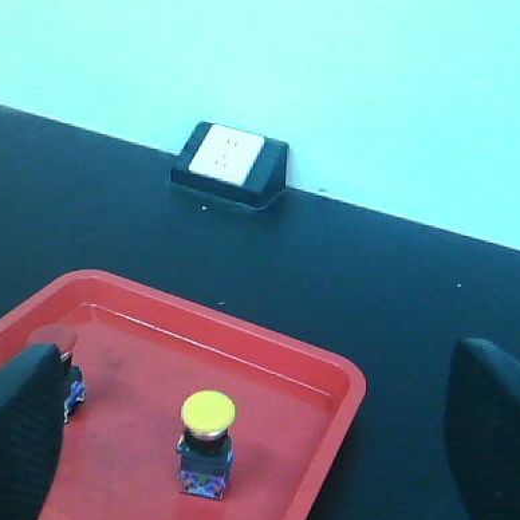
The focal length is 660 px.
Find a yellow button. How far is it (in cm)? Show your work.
Pixel: (208, 412)
Edges: (181, 412), (235, 412)
Size in the image = 235 - 181 = 54 px
Real size ≈ 3.8 cm
Depth = focal length · real size / size in the image = 660 · 3.8 / 54 = 46.4 cm
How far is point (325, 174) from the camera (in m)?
0.95
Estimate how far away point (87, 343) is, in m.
0.64
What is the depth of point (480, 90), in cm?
80.5
